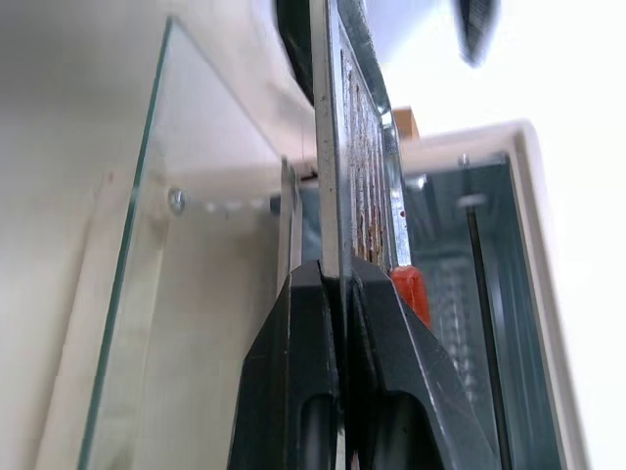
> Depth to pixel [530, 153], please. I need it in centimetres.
22.4 cm from the camera.
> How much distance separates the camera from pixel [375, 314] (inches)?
I'd say 2.6 in.
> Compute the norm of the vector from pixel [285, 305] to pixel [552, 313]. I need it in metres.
0.189 m or so.
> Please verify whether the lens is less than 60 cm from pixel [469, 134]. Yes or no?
Yes.
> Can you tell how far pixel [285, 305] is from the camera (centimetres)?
6.9 cm, roughly.
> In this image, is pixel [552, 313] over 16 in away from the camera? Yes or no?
No.
